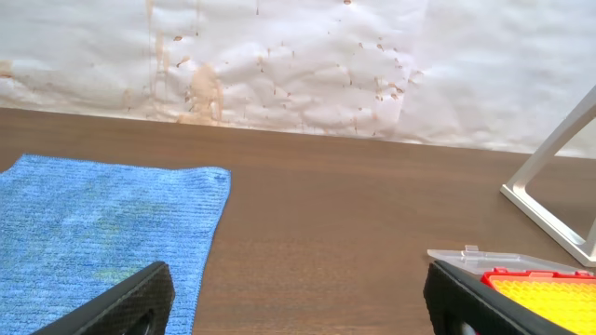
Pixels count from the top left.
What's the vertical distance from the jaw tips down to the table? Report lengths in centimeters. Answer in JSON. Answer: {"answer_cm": 16.8}
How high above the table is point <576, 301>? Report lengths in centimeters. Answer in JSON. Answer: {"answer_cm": 4.8}
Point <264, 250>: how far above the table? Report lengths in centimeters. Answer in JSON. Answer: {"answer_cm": 0.0}
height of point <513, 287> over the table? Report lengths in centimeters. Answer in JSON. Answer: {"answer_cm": 4.3}
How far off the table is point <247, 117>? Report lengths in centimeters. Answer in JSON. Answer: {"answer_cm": 2.1}
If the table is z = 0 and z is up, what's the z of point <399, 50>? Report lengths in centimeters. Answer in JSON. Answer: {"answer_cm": 17.8}
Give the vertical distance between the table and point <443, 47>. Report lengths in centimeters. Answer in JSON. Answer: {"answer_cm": 19.2}
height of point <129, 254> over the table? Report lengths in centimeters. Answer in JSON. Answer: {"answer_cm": 0.0}
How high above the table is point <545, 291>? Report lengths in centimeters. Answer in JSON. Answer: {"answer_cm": 4.7}
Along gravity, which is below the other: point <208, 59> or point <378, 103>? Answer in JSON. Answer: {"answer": "point <378, 103>"}
